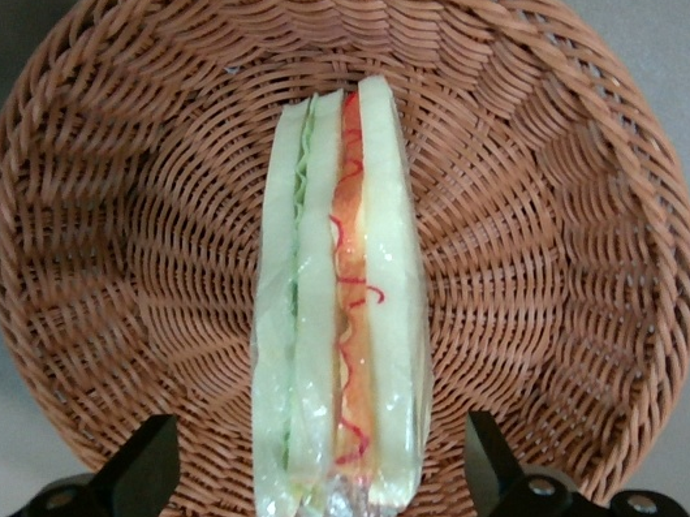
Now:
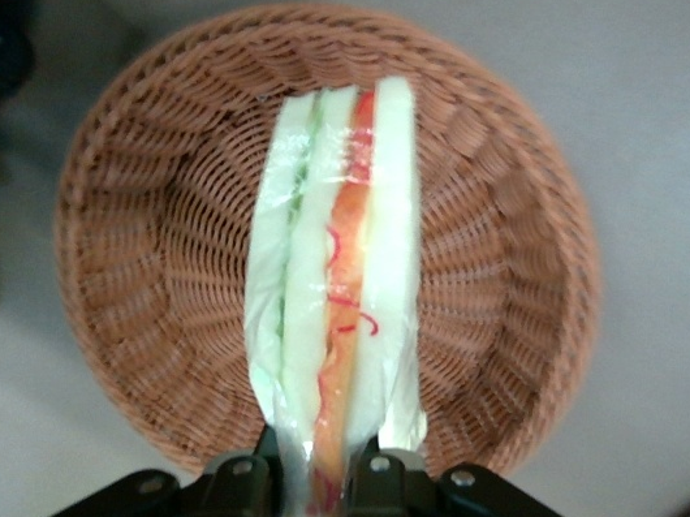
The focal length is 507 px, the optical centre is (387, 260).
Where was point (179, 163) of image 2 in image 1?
[138, 164]
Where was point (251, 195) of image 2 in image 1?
[234, 196]
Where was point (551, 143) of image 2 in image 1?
[629, 82]
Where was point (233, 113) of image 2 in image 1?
[199, 93]
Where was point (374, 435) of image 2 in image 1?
moved
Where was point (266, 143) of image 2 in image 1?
[244, 128]
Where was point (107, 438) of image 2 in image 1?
hidden
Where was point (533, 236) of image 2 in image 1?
[600, 211]
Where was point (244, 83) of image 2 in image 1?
[206, 49]
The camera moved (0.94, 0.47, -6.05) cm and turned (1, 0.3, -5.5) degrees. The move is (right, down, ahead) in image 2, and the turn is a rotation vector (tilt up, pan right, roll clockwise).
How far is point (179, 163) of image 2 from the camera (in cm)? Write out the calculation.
In image 1: (138, 164)
Lens distortion: small
With the camera's turn undone = (138, 164) rotated by (-1, -0.3, 5.5) degrees = (146, 149)
Disparity in x = 146 - 179 = -33 px
Pixels from centre = 146 - 387 = -241 px
Depth = (focal length * move right - pixels from centre * move ahead) / disparity = (507 * 0.94 - (-241) * (-6.05)) / (-33) = (476.58 - 1458.05) / (-33) = -981.47 / (-33) = 29.7 cm
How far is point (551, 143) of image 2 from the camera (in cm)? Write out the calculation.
In image 1: (629, 82)
Lens distortion: small
With the camera's turn undone = (629, 82) rotated by (-1, -0.3, 5.5) degrees = (640, 116)
Disparity in x = 640 - 551 = 89 px
Pixels from centre = 640 - 387 = 253 px
Depth = (focal length * move right - pixels from centre * move ahead) / disparity = (507 * 0.94 - 253 * (-6.05)) / 89 = (476.58 - (-1530.65)) / 89 = 2007.23 / 89 = 22.6 cm
